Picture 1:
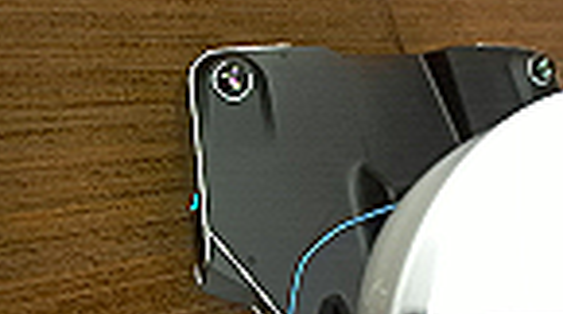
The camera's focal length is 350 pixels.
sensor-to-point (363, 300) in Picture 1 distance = 13.6 centimetres.
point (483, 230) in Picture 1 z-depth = 12.7 centimetres.
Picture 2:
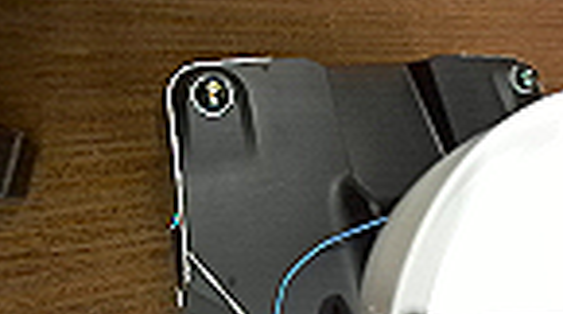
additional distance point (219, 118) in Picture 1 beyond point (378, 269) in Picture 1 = 34.0 centimetres.
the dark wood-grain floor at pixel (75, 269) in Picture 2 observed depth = 64.0 centimetres.
